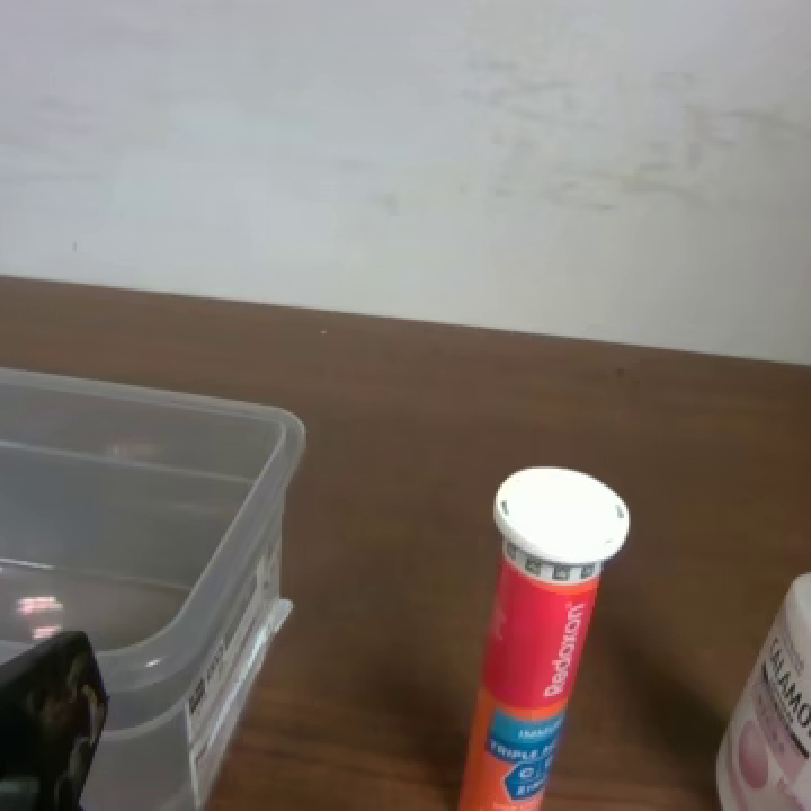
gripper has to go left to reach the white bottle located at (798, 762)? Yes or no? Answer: No.
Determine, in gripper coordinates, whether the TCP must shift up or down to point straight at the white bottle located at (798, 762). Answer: The gripper should go down.
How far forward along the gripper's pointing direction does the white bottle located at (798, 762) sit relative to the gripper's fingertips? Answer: Roughly 83 mm ahead of the tips.
